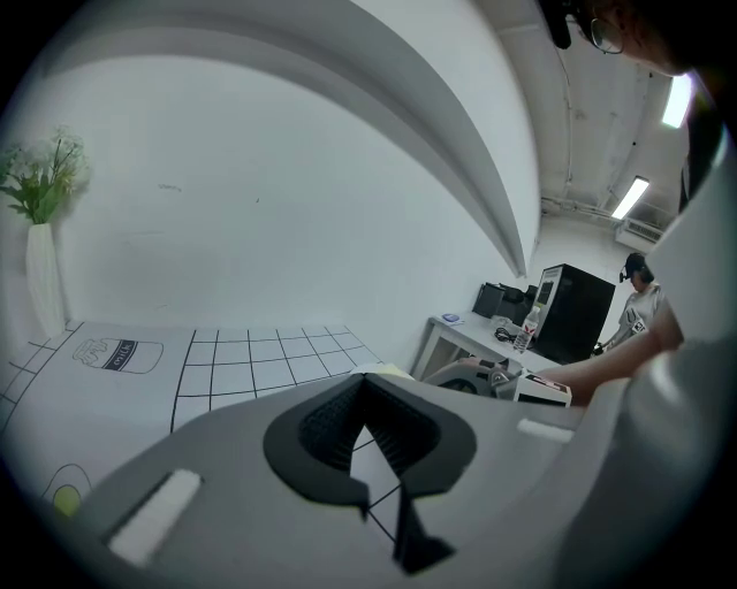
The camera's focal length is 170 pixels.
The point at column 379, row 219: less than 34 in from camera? Yes
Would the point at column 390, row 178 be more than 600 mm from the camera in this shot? No
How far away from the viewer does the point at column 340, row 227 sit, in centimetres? Approximately 40.1 cm
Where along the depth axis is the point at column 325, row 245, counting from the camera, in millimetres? Approximately 397 mm
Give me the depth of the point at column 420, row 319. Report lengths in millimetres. Approximately 789 mm
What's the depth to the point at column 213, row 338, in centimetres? Approximately 27.8 cm
